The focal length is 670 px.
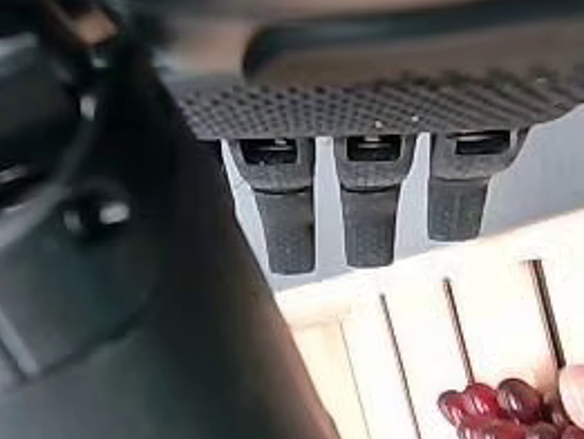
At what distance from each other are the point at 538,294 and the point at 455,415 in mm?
79

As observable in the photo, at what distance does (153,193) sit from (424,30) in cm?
2.6

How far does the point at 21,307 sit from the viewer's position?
0.053m

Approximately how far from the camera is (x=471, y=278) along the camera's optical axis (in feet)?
1.067

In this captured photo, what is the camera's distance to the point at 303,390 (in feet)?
0.240

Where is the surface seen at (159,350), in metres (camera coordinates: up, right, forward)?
(-0.011, -0.012, 0.059)

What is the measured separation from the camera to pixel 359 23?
5.8 cm

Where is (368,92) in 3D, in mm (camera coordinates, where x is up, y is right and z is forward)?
(14, 8, 77)

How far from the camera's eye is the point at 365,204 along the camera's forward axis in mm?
172

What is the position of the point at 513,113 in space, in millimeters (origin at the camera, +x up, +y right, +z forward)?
(13, 27, 86)

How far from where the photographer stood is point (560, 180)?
27.8 centimetres

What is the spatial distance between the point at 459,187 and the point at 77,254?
0.124m

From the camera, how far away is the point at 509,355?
309 millimetres

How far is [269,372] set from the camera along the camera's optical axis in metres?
0.068

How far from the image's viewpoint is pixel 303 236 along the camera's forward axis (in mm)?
166
